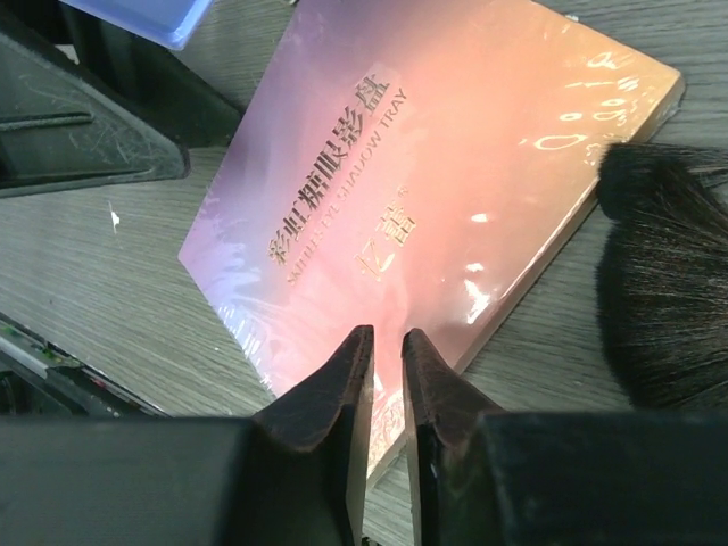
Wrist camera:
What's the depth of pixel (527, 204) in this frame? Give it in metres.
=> 0.143
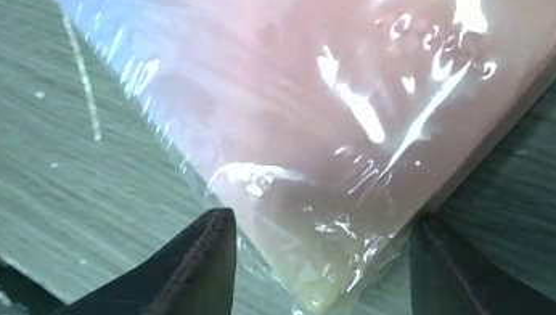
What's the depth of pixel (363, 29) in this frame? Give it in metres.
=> 0.136
